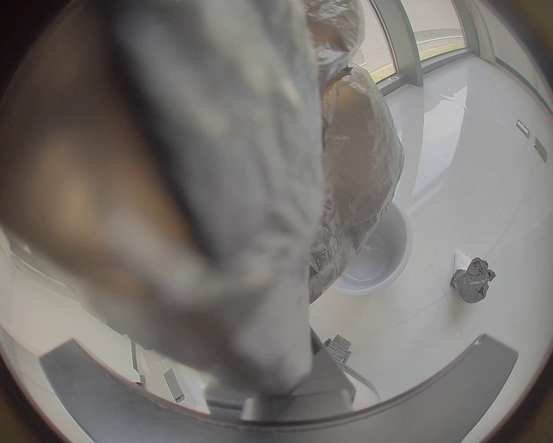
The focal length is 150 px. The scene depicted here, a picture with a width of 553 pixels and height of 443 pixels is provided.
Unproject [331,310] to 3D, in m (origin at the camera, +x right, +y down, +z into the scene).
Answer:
(0.185, 0.295, 0.438)

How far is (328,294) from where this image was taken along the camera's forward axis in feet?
1.523

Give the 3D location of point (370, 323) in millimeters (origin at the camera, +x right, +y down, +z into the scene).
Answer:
(295, 314, 360)

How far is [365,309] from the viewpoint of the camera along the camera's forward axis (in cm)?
38.5

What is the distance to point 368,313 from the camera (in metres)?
0.375

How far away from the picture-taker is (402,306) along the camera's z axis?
0.328 meters

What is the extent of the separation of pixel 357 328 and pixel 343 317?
0.058 m

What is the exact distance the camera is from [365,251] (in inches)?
17.39

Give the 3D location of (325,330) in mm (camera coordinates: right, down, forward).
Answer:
(167, 366, 421)

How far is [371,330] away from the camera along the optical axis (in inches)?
13.75

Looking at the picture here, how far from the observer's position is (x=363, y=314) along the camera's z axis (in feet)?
1.255

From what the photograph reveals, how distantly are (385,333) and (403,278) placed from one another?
0.583ft

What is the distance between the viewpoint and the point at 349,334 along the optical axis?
0.377 meters

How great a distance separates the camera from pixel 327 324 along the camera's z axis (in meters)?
0.426
